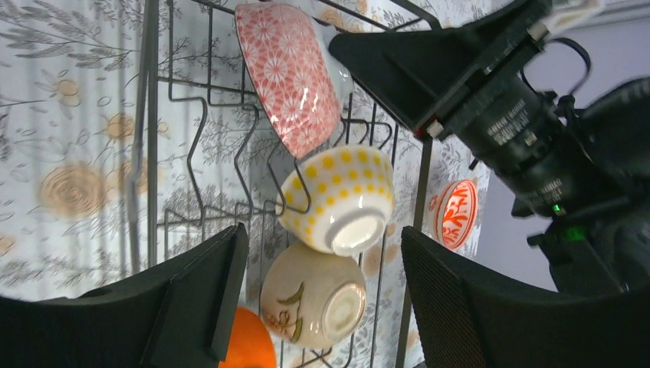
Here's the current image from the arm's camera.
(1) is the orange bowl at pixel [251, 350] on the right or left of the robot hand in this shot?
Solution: Left.
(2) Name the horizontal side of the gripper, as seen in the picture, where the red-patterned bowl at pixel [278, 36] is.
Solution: Left.
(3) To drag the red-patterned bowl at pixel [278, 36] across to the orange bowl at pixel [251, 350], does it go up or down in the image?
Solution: Down.
